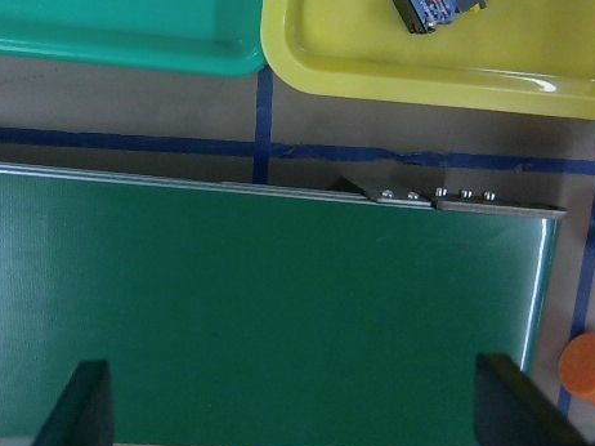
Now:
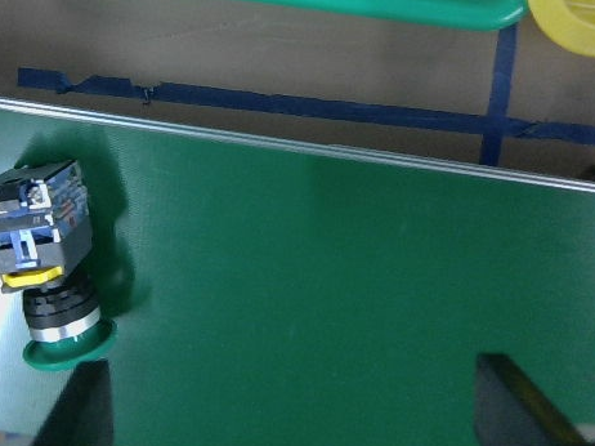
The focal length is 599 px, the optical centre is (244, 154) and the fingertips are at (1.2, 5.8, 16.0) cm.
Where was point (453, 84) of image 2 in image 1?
[226, 118]
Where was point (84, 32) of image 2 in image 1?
out of view
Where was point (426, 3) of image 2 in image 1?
[188, 58]
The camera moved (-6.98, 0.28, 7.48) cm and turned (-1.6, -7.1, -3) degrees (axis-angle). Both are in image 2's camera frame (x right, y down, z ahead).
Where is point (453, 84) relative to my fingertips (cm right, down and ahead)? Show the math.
Match in image 1: (226, 118)
Lens distortion: small
With the camera's turn undone = (226, 118) rotated by (1.6, 7.1, 3) degrees = (303, 102)
Parallax in x = 303 - 453 = -150 px
Pixels from centre = 303 - 244 = 59 px
Depth = (focal length × move right - pixels from centre × move ahead) / parallax = (599 × (-6.98) - 59 × 7.48) / (-150) = (-4181.02 - 441.32) / (-150) = -4622.34 / (-150) = 30.8 cm
Right of the camera = (x - centre x) × depth / focal length = (453 - 244) × 30.8 / 599 = 10.7 cm
Down from the camera = (y - centre y) × depth / focal length = (84 - 154) × 30.8 / 599 = -3.6 cm
Offset = (right, down, depth) - fingertips = (10.7, -3.6, 30.8) - (1.2, 5.8, 16.0) = (9.5, -9.4, 14.8) cm
Would the fingertips close on that exact spot? no
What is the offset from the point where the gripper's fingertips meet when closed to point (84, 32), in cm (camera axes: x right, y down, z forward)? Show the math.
Match in image 1: out of view, so can't triangulate
Depth ≈ 30.8 cm
Right of the camera = (x - centre x) × depth / focal length = (84 - 244) × 30.8 / 599 = -8.2 cm
Down from the camera = (y - centre y) × depth / focal length = (32 - 154) × 30.8 / 599 = -6.3 cm
Offset = (right, down, depth) - fingertips = (-8.2, -6.3, 30.8) - (1.2, 5.8, 16.0) = (-9.4, -12.1, 14.8) cm
Would the fingertips close on that exact spot? no
